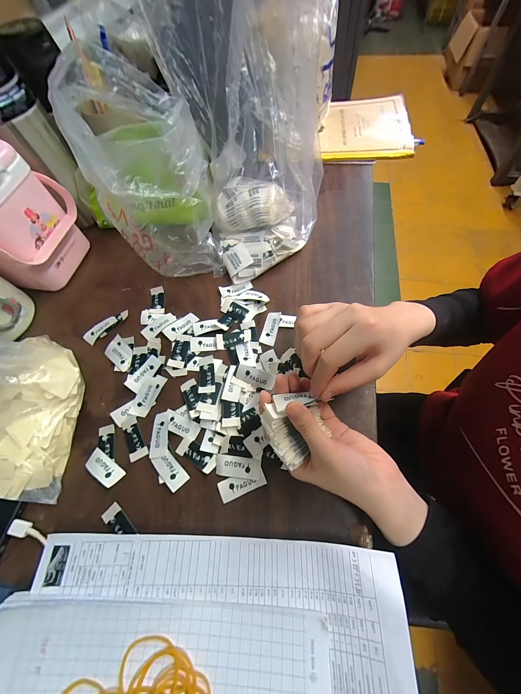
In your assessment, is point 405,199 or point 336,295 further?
point 405,199

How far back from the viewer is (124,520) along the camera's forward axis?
25.8 cm

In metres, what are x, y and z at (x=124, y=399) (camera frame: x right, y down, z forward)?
(-0.162, 0.062, 0.313)

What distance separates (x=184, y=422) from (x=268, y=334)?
0.15 meters

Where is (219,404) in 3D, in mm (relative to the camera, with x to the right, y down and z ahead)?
(-46, 66, 297)

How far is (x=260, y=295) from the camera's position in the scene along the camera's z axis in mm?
355

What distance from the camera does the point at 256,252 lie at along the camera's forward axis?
0.36 metres

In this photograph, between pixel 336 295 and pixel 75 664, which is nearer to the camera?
pixel 75 664

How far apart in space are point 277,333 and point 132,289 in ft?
0.75

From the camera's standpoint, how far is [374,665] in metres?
0.17

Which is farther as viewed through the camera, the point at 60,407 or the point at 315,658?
the point at 60,407

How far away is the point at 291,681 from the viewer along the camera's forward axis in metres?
0.18

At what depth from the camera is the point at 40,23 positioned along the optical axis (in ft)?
1.16

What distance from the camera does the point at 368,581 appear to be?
0.20m

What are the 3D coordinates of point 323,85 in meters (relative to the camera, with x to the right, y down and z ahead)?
(0.106, -0.442, 0.424)

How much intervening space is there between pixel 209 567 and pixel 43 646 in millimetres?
123

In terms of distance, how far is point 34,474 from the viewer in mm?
267

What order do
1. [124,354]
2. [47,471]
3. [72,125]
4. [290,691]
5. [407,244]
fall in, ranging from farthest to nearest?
1. [407,244]
2. [124,354]
3. [47,471]
4. [72,125]
5. [290,691]

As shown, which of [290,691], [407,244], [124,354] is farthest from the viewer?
[407,244]

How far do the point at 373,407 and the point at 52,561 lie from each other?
1.075ft

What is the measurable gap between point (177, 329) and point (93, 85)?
271 millimetres

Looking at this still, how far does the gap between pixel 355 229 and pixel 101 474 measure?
1.545ft

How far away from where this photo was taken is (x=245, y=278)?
1.215 feet
